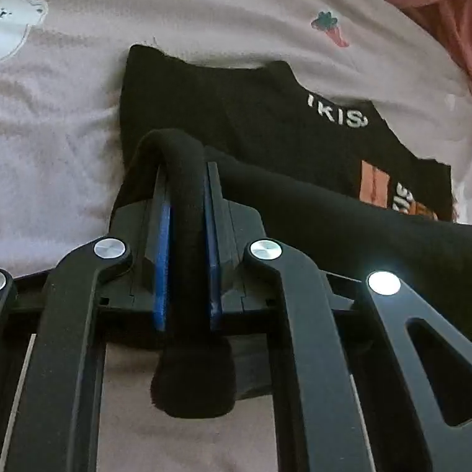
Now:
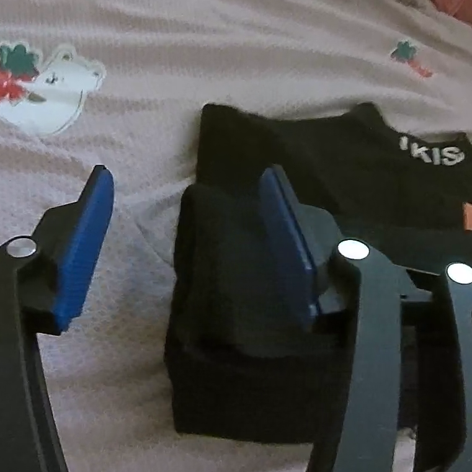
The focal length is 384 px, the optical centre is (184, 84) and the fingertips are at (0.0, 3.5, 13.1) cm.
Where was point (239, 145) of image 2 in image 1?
[159, 84]
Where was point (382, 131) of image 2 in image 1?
[292, 87]
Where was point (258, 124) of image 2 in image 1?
[178, 67]
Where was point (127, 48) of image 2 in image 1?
out of view
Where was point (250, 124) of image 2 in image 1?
[171, 67]
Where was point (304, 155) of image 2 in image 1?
[216, 99]
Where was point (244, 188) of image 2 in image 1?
[163, 120]
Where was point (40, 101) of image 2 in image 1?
out of view
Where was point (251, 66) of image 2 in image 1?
[178, 15]
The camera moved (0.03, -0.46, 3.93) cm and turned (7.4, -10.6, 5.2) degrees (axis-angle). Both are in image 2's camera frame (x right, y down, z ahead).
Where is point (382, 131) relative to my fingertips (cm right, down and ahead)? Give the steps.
Same point in image 1: (292, 87)
Lens distortion: too large to triangulate
Depth: about 30.0 cm
Right of the camera: about 17.2 cm
Down from the camera: about 4.1 cm
From the fingertips = (right, down, depth) - fingertips = (17.2, 4.1, 30.0) - (0.0, 3.5, 13.1) = (17.2, 0.6, 16.9) cm
Between the fingers? no
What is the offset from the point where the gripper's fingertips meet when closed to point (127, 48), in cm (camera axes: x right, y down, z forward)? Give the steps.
Same point in image 1: out of view, so can't triangulate
Depth: about 30.4 cm
Right of the camera = (x - centre x) * depth / focal length = (127 - 184) * 30.4 / 384 = -4.5 cm
Down from the camera = (y - centre y) * depth / focal length = (48 - 84) * 30.4 / 384 = -2.8 cm
From the fingertips = (right, down, depth) - fingertips = (-4.5, -2.8, 30.4) - (0.0, 3.5, 13.1) = (-4.5, -6.3, 17.3) cm
Between the fingers? no
